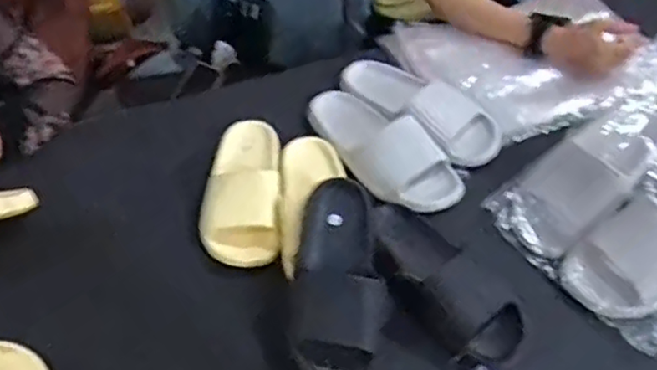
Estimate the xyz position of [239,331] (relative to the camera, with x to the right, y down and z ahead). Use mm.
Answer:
(-107, 176, 800)

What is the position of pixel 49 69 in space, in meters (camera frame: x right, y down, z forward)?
(-0.434, -0.179, 1.031)

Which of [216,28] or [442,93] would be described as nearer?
[442,93]

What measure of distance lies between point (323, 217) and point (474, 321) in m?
0.220

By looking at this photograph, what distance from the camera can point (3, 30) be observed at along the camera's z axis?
3.288 ft

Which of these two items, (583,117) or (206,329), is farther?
(583,117)

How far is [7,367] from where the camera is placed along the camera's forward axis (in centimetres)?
73.5

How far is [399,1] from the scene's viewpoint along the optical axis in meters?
1.283

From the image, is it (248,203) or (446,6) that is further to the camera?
(446,6)

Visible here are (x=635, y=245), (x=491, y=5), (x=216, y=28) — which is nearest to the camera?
(x=635, y=245)

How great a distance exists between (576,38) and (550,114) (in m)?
0.162

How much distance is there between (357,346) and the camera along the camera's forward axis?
28.97 inches

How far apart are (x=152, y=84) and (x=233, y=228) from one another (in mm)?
839

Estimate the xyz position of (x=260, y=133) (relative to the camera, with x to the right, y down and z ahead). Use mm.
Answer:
(-100, -75, 971)

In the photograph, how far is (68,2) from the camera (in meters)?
1.406

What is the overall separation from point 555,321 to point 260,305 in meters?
0.369

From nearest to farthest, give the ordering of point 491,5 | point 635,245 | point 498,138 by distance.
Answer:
point 635,245 < point 498,138 < point 491,5

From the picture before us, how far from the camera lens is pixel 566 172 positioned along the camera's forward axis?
2.837 feet

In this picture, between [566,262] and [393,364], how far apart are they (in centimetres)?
26.3

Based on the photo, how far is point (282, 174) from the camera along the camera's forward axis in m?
0.925

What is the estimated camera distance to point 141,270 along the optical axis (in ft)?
3.034

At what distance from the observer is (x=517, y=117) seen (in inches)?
39.39

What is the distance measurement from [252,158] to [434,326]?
35.5 centimetres
